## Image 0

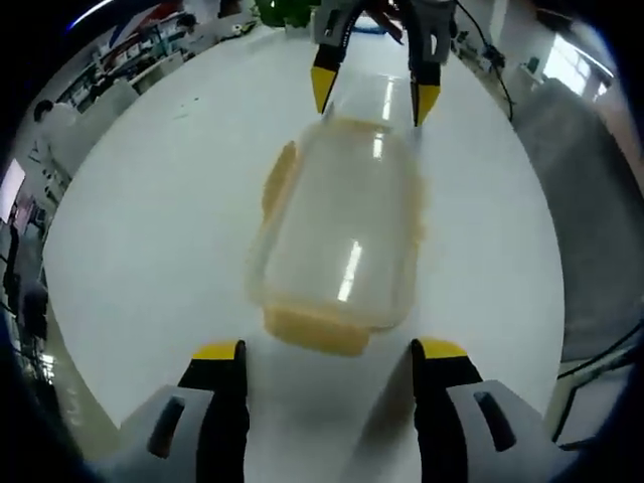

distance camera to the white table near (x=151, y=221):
0.165 metres.
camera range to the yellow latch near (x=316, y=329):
0.125 metres.
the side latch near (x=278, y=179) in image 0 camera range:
0.175 metres.
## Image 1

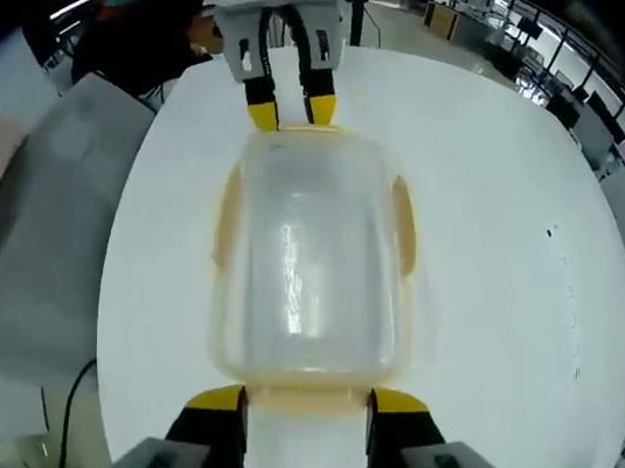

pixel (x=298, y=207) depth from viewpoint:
0.217 metres.
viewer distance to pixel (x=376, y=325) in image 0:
0.125 metres.
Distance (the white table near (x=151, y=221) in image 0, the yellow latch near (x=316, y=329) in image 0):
0.196 metres.
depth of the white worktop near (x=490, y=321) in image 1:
0.186 metres.
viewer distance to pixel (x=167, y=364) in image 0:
0.110 metres.
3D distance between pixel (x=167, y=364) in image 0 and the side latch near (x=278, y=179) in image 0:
0.184 metres.
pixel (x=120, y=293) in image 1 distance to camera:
0.195 metres.
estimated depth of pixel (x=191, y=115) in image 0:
0.251 metres.
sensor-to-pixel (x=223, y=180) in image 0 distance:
0.179 metres.
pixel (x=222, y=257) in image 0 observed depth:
0.146 metres.
